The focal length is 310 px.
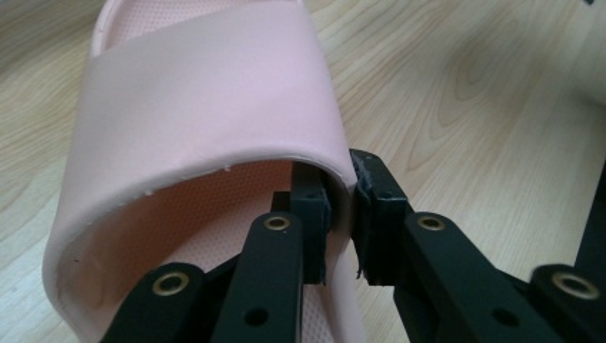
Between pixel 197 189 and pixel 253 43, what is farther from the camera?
pixel 197 189

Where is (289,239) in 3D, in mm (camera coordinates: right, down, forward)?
(-3, 15, 69)

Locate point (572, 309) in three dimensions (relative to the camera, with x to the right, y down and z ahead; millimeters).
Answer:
(45, 23, 52)

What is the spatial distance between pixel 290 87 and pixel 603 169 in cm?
29.1

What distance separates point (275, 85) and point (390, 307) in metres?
0.13

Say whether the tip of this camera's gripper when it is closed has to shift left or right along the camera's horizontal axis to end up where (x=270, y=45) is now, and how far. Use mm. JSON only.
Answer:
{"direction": "left", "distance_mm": 20}

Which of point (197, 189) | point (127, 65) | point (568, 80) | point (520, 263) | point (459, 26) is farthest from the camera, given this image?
point (568, 80)

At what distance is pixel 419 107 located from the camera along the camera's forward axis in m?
0.21

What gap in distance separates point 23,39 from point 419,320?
20.1cm

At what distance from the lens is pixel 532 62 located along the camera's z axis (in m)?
0.26

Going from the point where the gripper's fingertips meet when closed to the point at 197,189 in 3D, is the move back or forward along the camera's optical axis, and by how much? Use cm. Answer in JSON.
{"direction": "forward", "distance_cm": 3.1}

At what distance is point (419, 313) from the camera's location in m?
0.07

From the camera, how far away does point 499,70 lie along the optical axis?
0.24m

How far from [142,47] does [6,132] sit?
8.7 centimetres

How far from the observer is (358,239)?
91 millimetres

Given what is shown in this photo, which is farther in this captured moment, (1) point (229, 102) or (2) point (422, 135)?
(2) point (422, 135)

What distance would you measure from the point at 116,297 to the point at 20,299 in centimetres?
4.8

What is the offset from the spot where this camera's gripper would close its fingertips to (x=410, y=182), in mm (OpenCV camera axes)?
(55, 4, 74)

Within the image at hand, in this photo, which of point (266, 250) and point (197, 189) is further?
point (197, 189)

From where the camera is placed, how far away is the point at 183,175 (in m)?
0.07

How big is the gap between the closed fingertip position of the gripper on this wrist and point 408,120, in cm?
11.1

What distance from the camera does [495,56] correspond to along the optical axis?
0.814 ft

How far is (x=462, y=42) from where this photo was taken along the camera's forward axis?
24.2cm

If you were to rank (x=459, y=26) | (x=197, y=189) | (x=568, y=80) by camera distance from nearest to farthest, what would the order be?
(x=197, y=189) < (x=459, y=26) < (x=568, y=80)

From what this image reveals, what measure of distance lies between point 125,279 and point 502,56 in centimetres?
29.7

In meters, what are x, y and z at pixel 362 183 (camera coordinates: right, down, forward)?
(0.017, 0.004, 0.091)

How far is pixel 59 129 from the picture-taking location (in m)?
0.14
